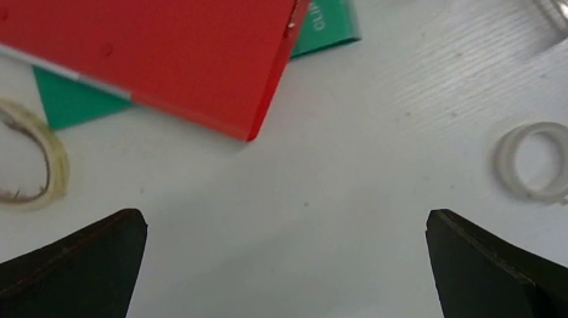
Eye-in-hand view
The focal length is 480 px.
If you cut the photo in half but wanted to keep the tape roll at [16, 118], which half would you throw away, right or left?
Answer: right
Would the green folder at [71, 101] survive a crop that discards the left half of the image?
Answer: no
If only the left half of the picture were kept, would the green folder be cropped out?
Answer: no
